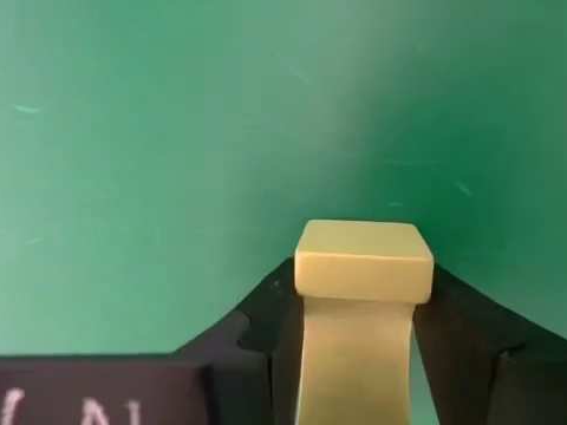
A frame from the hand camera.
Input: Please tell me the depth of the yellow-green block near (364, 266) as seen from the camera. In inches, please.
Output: Estimated at 3.2 in.
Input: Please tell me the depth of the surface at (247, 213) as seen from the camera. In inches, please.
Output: Estimated at 4.2 in.
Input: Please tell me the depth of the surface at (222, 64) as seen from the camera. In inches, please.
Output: Estimated at 3.9 in.
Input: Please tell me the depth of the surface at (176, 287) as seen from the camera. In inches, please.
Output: Estimated at 4.6 in.
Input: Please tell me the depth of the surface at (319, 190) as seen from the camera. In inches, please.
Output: Estimated at 3.9 in.
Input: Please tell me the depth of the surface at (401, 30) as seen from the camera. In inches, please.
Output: Estimated at 3.4 in.
